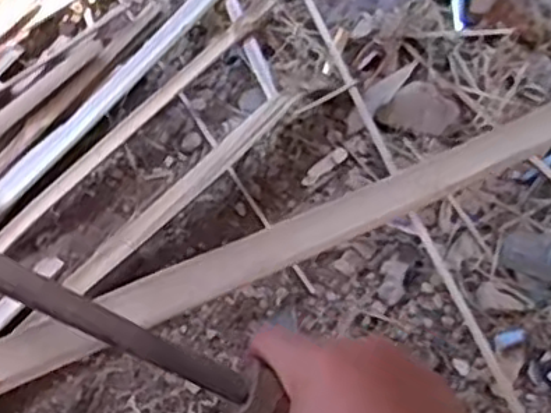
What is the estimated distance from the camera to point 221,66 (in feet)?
3.40

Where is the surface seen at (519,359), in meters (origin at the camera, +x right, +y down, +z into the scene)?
(0.259, 0.169, 0.912)

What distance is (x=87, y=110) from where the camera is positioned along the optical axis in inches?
36.57

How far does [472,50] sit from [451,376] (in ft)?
1.30

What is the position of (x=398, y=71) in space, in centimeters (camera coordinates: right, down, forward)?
(13.9, -15.6, 102.4)

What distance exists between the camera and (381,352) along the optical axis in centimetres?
36.4

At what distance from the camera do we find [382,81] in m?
1.02

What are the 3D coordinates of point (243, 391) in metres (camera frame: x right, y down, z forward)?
(-0.016, 0.085, 0.364)

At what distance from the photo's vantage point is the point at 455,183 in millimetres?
425

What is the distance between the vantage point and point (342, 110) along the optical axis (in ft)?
3.32

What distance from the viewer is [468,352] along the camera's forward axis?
900 mm

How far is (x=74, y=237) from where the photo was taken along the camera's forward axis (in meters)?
0.89

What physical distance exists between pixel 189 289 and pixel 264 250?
1.68 inches

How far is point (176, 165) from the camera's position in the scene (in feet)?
3.15
